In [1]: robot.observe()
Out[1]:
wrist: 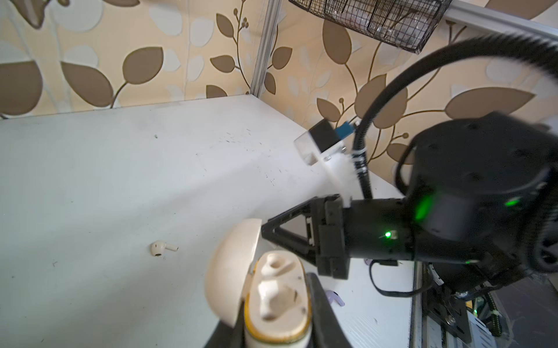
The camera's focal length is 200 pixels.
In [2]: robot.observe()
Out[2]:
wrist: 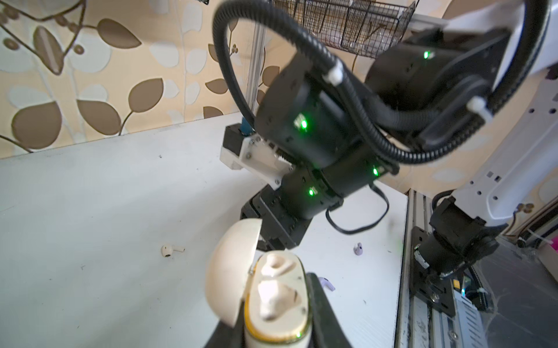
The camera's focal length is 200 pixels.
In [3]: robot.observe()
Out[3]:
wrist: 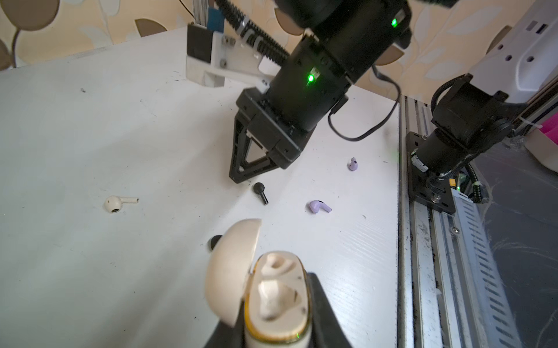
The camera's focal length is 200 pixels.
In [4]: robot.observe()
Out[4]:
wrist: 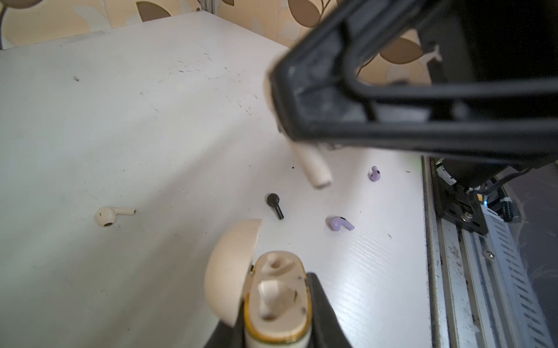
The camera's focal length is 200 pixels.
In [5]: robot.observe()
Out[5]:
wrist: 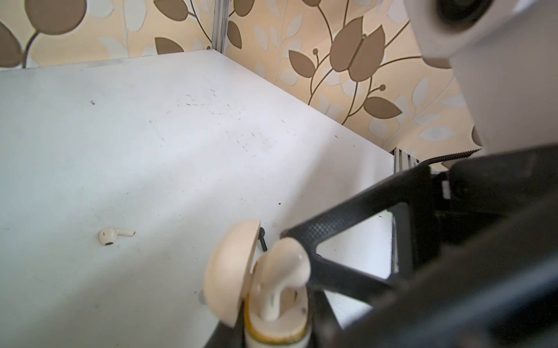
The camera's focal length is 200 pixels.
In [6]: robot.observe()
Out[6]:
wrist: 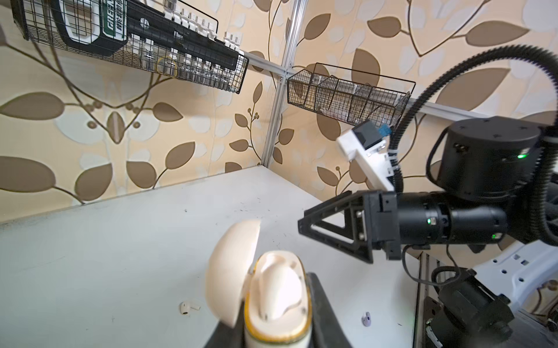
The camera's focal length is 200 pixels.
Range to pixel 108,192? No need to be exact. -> Approx. 0.53 m.
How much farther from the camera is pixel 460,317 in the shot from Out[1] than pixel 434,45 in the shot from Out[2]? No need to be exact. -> 0.16 m.
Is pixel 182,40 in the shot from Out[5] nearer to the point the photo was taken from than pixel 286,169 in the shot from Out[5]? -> No.
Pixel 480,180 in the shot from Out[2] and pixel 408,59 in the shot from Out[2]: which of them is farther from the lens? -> Pixel 480,180 in the shot from Out[2].
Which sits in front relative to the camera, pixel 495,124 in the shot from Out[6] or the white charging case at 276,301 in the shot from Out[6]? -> The white charging case at 276,301 in the shot from Out[6].
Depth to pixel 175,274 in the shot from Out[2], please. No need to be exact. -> Approx. 0.28 m.
